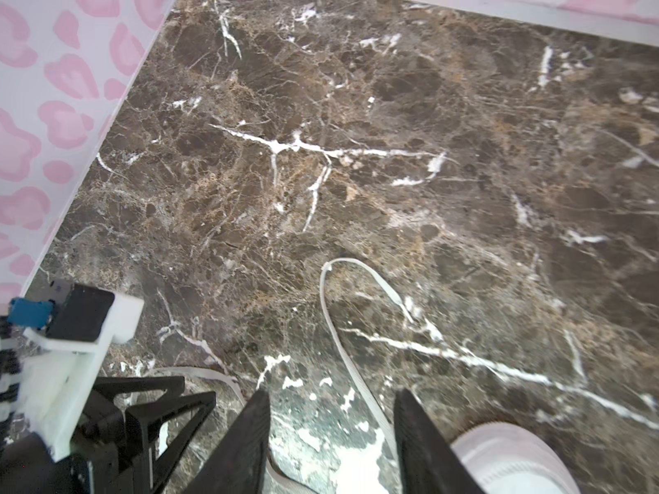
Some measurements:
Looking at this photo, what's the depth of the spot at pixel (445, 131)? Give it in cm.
Somewhere near 27 cm.
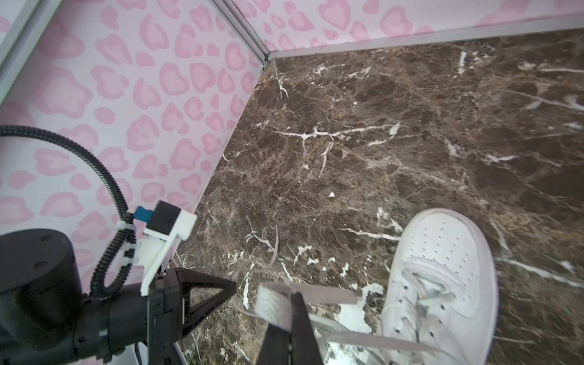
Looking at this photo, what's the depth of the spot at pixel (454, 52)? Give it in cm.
Somewhere near 34 cm.
